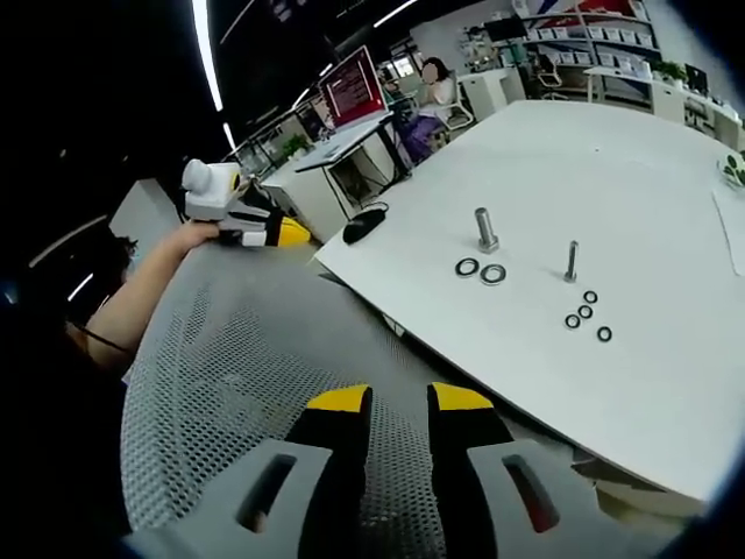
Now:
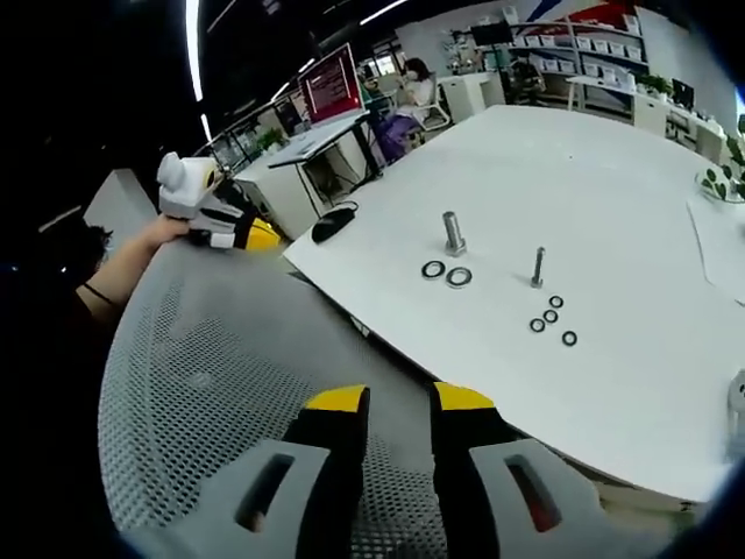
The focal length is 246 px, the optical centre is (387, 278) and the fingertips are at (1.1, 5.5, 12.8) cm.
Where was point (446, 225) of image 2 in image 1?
[478, 221]
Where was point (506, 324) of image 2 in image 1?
[540, 321]
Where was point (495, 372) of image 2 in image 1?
[530, 370]
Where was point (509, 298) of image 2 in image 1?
[542, 294]
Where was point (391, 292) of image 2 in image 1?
[425, 291]
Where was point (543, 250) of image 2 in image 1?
[576, 244]
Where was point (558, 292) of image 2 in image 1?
[592, 287]
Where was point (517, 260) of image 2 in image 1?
[550, 255]
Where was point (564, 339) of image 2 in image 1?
[599, 335]
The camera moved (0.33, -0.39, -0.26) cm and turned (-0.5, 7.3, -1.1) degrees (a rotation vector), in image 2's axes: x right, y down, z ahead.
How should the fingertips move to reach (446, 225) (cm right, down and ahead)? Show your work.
Same point in image 1: (478, 221)
Lens distortion: small
With the camera's turn undone = (478, 221) rotated by (0.5, -7.3, 1.1) degrees = (445, 222)
Parallax in y = 222 - 225 = -3 px, too small to triangulate
Estimated depth: about 33.4 cm
Right of the camera: about 8.3 cm
Down from the camera: about -7.5 cm
Offset = (right, down, depth) - fingertips = (8.3, -7.5, 33.4) - (1.1, 5.5, 12.8) = (7.2, -13.0, 20.6) cm
Between the fingers? no
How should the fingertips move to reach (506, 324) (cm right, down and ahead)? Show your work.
Same point in image 1: (540, 321)
Lens distortion: too large to triangulate
Estimated depth: about 26.1 cm
Right of the camera: about 14.0 cm
Down from the camera: about 5.3 cm
Offset = (right, down, depth) - fingertips = (14.0, 5.3, 26.1) - (1.1, 5.5, 12.8) = (12.9, -0.2, 13.3) cm
Between the fingers? no
